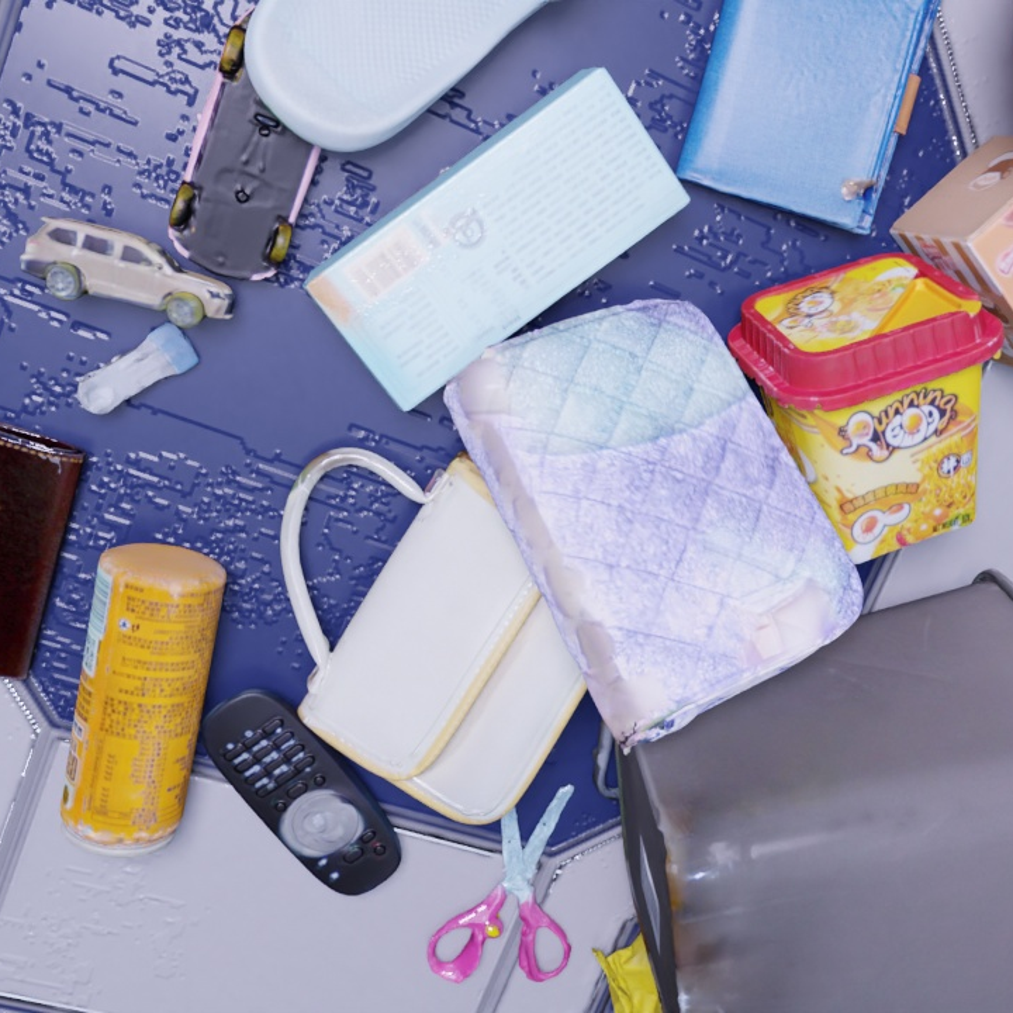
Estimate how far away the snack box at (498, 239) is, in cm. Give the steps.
Endpoints: (349, 346), (644, 126)
Real span ≈ 17.5 cm
Span in the image = √((644 − 349)² + (346 − 126)²) = 368 px
Focal length ≈ 1290 px
Depth = focal length × real span ÷ span in the image = 1290 × 17.5 ÷ 368 = 61.3 cm
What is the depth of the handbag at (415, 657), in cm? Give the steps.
Endpoints: (317, 456), (500, 819)
Real span ≈ 20.4 cm
Span in the image = √((500 − 317)² + (819 − 456)²) = 407 px
Depth = focal length × real span ÷ span in the image = 1290 × 20.4 ÷ 407 = 64.7 cm
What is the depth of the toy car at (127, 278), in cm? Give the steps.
Endpoints: (24, 248), (234, 298)
Real span ≈ 9.8 cm
Span in the image = √((234 − 24)² + (298 − 248)²) = 216 px
Depth = focal length × real span ÷ span in the image = 1290 × 9.8 ÷ 216 = 58.5 cm
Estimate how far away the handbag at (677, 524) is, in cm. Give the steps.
Endpoints: (565, 320), (752, 687)
Real span ≈ 19.4 cm
Span in the image = √((752 − 565)² + (687 − 320)²) = 412 px
Depth = focal length × real span ÷ span in the image = 1290 × 19.4 ÷ 412 = 60.7 cm
